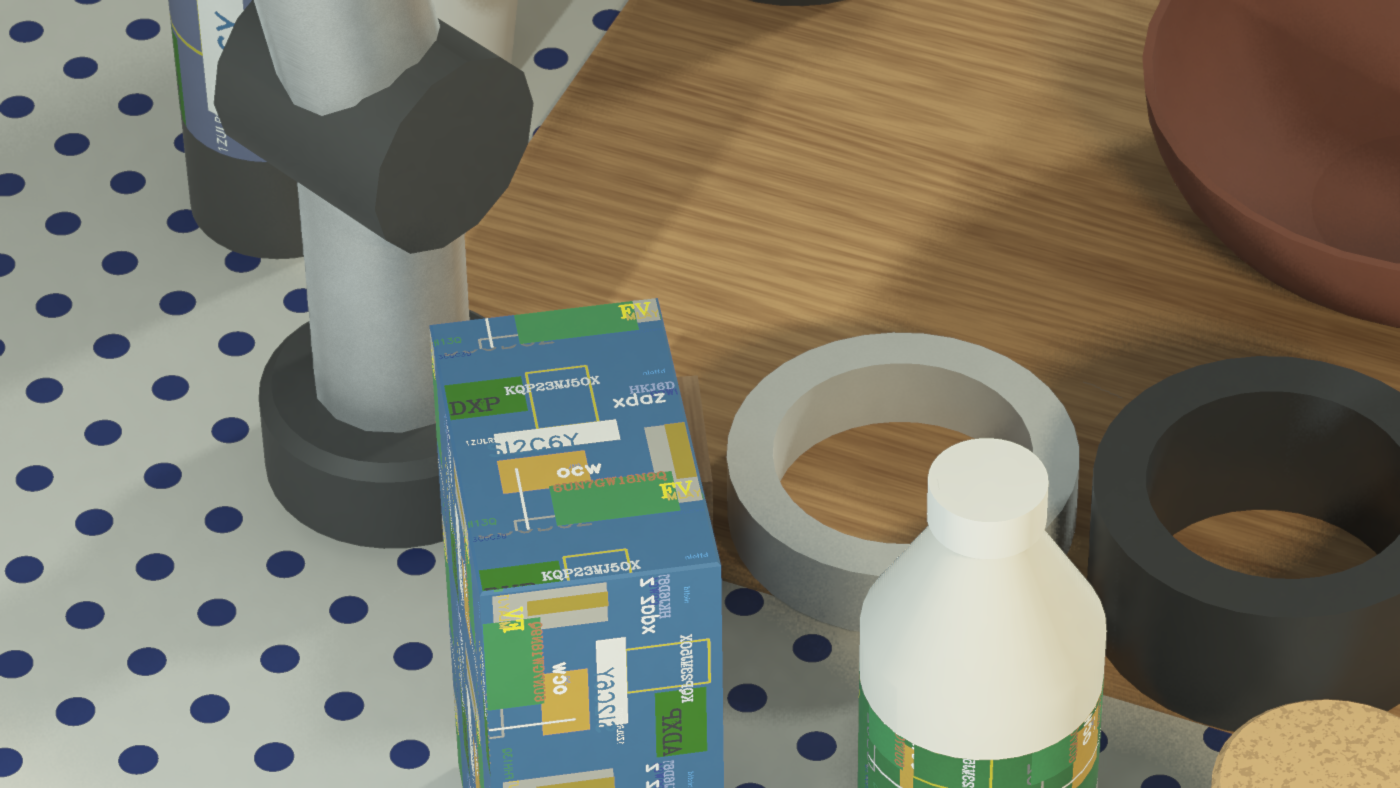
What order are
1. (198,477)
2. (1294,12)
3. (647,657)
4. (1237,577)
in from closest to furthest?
(647,657)
(1237,577)
(198,477)
(1294,12)

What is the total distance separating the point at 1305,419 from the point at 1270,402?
0.01m

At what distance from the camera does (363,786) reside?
144.1 cm

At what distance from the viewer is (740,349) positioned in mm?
1568

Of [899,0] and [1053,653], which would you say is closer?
[1053,653]

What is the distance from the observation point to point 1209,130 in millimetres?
1607

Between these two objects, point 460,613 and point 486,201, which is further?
point 486,201

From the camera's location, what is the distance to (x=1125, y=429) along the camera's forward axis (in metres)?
1.47

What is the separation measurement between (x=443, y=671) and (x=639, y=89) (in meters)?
0.26

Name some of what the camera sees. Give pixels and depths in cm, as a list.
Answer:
- box [576, 554]: 126.8 cm

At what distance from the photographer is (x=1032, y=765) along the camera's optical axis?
1.31 meters

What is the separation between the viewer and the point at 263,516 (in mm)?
1519

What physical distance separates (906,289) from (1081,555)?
0.412 ft

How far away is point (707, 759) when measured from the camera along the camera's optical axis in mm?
1313

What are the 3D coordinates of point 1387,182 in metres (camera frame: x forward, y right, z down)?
(1.614, 0.216, -0.066)

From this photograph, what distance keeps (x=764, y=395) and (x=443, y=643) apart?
0.12m

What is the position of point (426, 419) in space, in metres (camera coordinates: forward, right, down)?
(1.493, -0.079, 0.007)

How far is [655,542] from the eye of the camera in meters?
1.27
